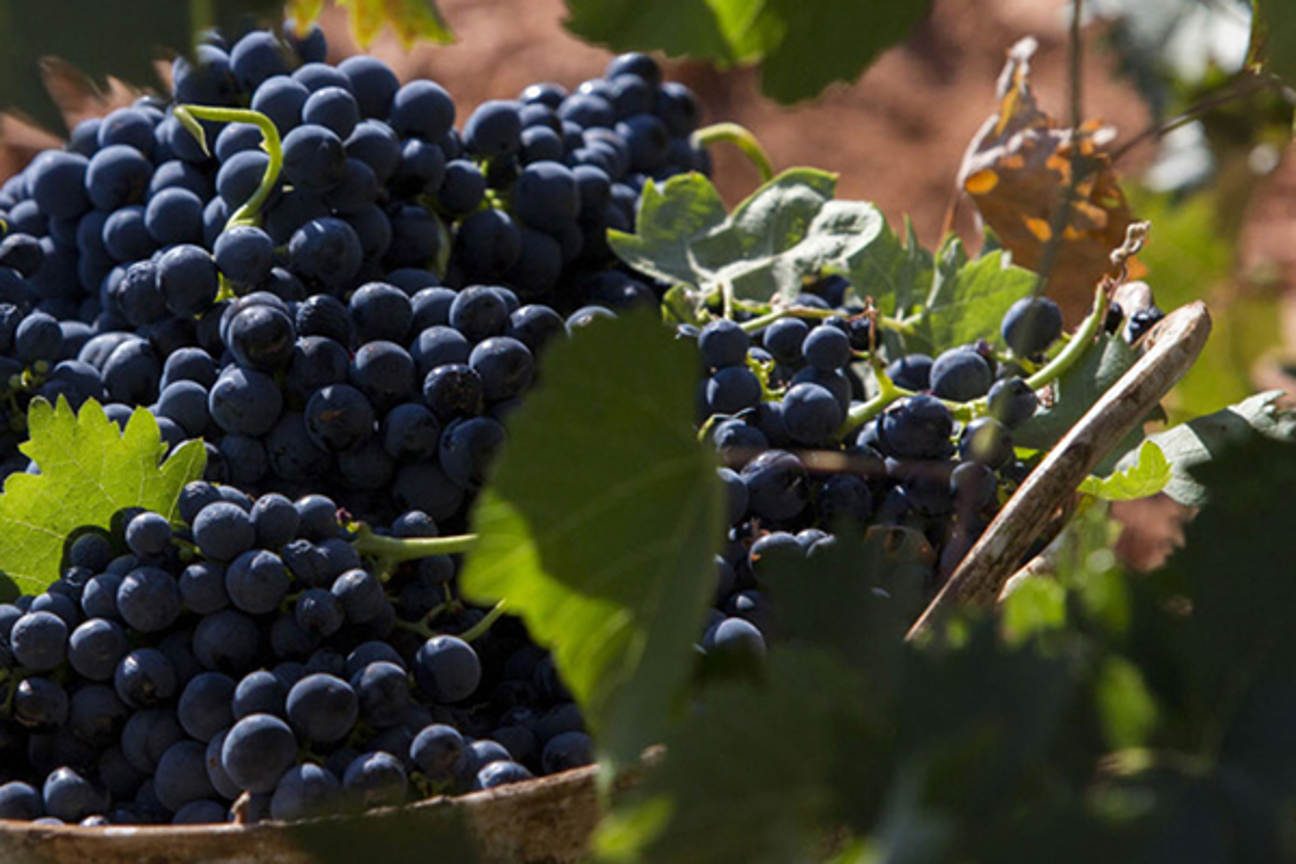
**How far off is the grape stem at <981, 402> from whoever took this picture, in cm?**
45.4 cm from the camera.

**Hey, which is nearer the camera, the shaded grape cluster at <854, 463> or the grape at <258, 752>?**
It looks like the grape is nearer.

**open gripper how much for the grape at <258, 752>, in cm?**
1.4 cm, roughly.

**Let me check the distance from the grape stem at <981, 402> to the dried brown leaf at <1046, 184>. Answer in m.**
It's about 0.131 m.

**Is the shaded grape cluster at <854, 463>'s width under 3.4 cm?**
no

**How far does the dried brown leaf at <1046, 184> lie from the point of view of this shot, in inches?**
Its depth is about 22.3 in.

